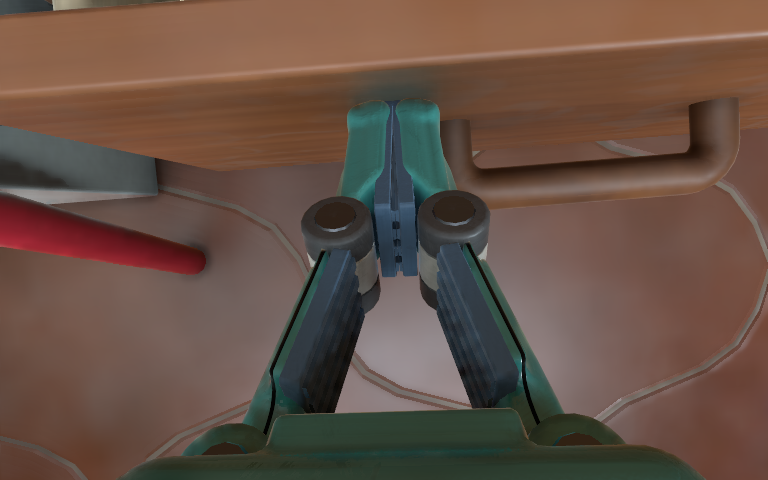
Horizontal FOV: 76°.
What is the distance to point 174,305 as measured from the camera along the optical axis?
40.3 centimetres

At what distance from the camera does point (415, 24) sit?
0.105 meters

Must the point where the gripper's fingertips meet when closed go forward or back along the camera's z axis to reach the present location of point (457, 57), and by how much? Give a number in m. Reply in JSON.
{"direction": "back", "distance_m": 0.029}

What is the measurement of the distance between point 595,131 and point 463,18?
0.173 metres

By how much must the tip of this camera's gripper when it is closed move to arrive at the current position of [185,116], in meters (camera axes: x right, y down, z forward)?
(-0.059, -0.014, 0.003)

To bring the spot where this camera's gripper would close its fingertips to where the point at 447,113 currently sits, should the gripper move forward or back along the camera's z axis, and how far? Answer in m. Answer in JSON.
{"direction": "forward", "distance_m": 0.031}

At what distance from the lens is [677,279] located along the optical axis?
1.322 ft

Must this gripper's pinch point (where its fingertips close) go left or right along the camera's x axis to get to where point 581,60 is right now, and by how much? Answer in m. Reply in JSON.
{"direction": "right", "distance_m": 0.041}

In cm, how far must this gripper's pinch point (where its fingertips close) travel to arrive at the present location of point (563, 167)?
8.0

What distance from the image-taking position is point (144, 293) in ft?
1.319

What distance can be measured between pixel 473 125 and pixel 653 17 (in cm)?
9.5

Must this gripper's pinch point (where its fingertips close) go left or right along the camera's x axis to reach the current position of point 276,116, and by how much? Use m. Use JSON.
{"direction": "left", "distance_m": 0.035}

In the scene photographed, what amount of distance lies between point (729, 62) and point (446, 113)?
0.256 feet

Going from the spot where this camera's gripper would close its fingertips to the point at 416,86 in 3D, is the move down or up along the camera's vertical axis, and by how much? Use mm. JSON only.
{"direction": "up", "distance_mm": 18}

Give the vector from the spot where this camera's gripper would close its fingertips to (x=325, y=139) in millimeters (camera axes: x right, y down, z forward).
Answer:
(-27, -21, 70)

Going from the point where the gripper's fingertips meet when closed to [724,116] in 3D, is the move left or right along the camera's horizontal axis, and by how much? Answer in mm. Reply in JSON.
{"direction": "right", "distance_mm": 120}

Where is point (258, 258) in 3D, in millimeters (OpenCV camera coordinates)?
(-101, 15, 400)

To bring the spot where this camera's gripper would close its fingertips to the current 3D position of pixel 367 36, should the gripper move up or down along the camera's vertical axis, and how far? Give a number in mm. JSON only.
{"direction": "up", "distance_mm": 23}

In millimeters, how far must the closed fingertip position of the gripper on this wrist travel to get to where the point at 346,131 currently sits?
59

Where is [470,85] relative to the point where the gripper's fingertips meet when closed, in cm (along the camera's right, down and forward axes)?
(1.9, -1.9, -0.7)
